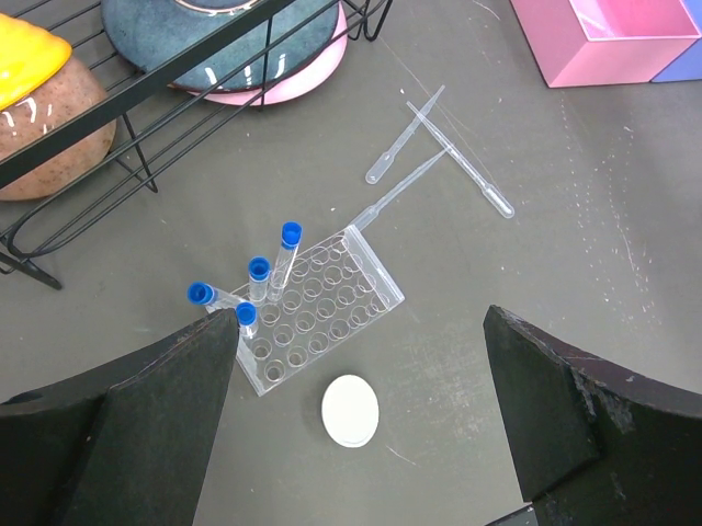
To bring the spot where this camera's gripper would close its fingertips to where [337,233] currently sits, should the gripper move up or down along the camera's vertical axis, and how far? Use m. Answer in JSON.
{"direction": "up", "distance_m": 0.045}

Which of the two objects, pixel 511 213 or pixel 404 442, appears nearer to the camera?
pixel 404 442

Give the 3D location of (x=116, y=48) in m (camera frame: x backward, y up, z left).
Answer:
(-0.362, 0.184, 0.205)

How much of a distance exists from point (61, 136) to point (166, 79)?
0.203 feet

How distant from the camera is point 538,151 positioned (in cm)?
45.8

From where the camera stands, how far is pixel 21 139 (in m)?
0.279

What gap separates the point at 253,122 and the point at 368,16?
16.9 centimetres

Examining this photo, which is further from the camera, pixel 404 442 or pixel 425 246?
pixel 425 246

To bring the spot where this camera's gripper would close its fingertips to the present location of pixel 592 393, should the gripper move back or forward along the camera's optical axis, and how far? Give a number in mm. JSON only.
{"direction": "back", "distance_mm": 71}

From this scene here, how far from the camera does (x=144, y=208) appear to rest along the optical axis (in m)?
0.356

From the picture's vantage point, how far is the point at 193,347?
11.1cm

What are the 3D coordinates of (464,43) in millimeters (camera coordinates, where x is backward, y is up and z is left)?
(-488, 253, -124)

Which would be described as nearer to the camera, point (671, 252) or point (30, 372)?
point (30, 372)

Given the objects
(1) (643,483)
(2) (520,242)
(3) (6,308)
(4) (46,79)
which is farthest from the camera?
(2) (520,242)

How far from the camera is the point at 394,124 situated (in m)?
0.433

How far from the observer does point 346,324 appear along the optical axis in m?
0.358

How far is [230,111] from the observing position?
39.7 centimetres

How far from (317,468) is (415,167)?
11.12 inches

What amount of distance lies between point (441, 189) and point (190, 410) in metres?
0.353

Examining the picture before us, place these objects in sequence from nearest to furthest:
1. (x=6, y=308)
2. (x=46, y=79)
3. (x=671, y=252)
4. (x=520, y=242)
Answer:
(x=46, y=79)
(x=6, y=308)
(x=520, y=242)
(x=671, y=252)

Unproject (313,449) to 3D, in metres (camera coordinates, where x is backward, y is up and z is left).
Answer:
(-0.324, -0.141, 0.033)

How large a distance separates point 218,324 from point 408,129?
0.353 m

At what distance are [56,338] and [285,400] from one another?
0.576 feet

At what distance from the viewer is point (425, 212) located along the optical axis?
0.408 meters

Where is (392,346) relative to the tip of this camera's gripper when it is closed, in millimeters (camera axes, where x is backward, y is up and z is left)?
(-211, -51, -29)

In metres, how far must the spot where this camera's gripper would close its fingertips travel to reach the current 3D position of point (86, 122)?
0.177

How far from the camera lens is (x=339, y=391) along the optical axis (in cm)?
32.3
